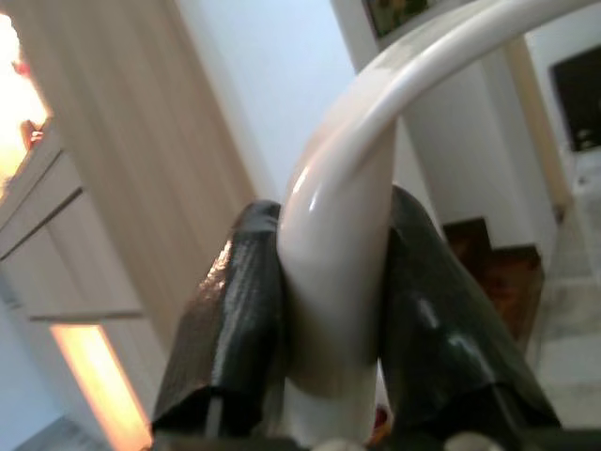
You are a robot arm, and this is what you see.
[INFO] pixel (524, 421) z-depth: 8.3 cm
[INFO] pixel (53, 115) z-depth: 77.7 cm
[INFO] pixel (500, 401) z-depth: 8.5 cm
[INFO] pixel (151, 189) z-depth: 86.5 cm
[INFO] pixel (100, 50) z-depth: 84.3 cm
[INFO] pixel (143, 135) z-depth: 86.9 cm
